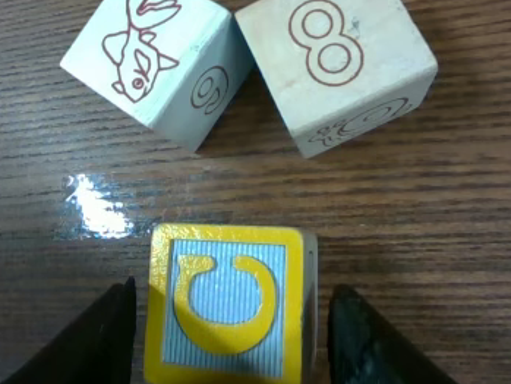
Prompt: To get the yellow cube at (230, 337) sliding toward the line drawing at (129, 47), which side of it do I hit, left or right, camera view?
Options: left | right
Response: right

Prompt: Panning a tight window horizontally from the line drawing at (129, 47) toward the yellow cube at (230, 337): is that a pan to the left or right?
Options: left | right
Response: right

